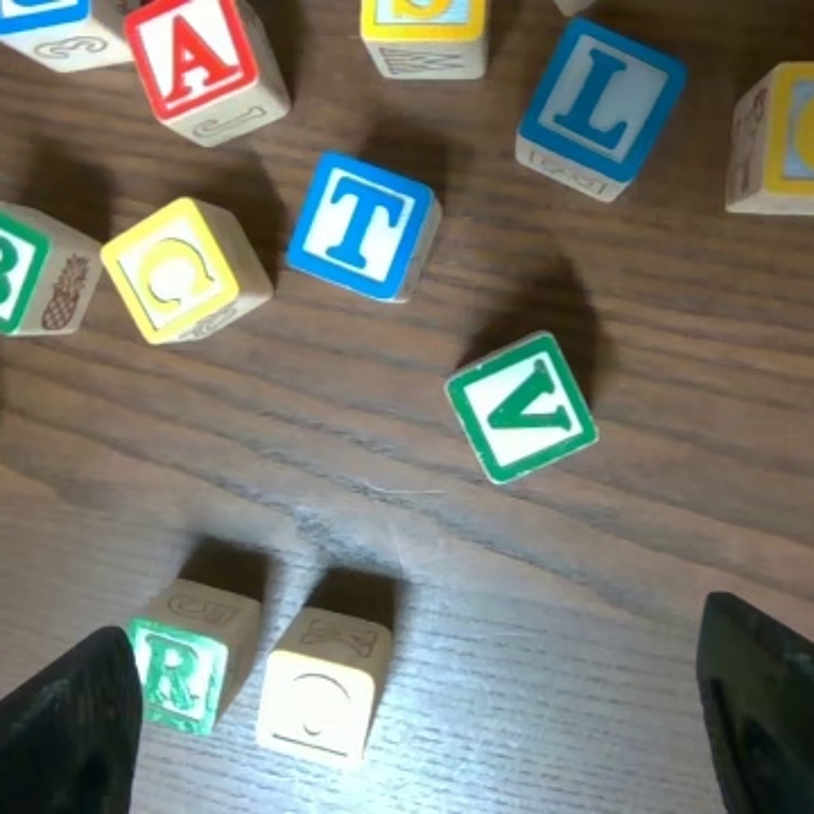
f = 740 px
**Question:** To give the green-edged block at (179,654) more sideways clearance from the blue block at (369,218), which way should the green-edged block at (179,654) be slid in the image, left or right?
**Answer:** left

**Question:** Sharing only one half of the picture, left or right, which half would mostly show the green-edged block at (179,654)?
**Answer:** left

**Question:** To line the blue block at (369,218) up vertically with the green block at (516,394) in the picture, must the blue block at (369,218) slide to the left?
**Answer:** no

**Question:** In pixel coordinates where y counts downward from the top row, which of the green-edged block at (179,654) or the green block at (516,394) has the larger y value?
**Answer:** the green-edged block

